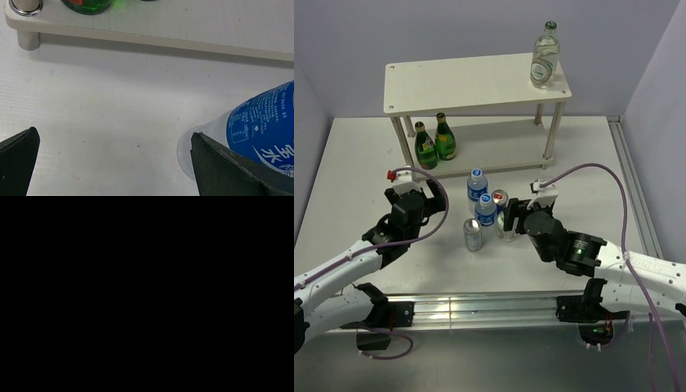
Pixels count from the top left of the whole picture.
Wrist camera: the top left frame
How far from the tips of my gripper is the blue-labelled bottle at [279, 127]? Approximately 4.6 in.
